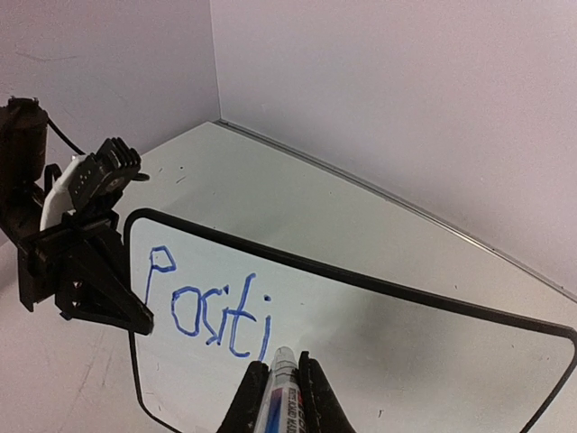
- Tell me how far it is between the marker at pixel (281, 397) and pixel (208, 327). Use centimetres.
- That's roughly 12.7 cm.
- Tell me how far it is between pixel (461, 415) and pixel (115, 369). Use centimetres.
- That's roughly 34.5 cm.
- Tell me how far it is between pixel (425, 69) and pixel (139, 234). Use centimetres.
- That's roughly 41.8 cm.
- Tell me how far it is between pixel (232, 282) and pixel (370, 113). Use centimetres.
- That's roughly 42.0 cm.
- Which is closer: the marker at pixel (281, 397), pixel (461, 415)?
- The marker at pixel (281, 397) is the nearer one.
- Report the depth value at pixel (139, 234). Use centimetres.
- That's 19.1 cm.
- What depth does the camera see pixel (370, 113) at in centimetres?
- Roughly 49.0 cm.
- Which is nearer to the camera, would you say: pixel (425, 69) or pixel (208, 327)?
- Pixel (208, 327) is closest.
